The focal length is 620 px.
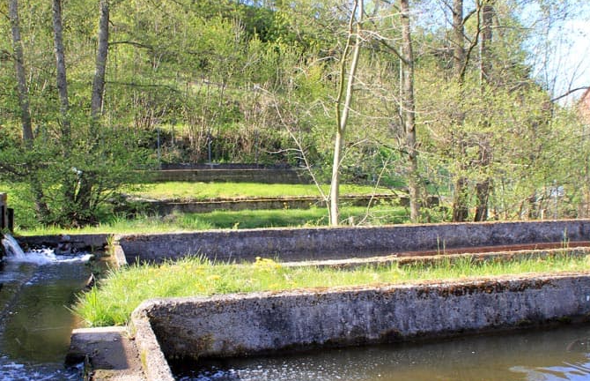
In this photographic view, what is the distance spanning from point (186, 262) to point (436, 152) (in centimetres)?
1109

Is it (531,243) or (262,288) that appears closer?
(262,288)

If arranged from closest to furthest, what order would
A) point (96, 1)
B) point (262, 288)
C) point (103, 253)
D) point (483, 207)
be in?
point (262, 288) < point (103, 253) < point (483, 207) < point (96, 1)

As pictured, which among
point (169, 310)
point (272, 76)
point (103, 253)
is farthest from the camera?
point (272, 76)

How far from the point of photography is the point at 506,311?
6.76 meters

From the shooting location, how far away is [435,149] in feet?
55.9

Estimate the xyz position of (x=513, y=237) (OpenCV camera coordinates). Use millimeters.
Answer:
(4129, 892, 11767)

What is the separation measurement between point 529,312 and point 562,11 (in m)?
11.3

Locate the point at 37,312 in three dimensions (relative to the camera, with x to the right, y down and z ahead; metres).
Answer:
(-2.84, 1.34, 6.74)

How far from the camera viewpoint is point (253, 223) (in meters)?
18.2

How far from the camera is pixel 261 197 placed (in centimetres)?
2219

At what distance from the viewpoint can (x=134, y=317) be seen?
17.0 ft

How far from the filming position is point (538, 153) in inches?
592

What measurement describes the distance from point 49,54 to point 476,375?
17.7 m

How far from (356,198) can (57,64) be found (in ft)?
36.8

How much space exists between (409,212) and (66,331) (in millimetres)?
15098

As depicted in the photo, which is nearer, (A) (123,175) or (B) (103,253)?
(B) (103,253)

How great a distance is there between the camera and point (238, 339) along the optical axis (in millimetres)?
5587

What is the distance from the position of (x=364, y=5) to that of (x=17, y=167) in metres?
9.51

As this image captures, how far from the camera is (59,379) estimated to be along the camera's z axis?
471 centimetres

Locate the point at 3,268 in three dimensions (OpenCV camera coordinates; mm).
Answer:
(-4501, 1205, 9477)

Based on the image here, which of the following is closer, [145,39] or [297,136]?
[145,39]

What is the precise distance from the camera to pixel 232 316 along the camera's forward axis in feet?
18.2
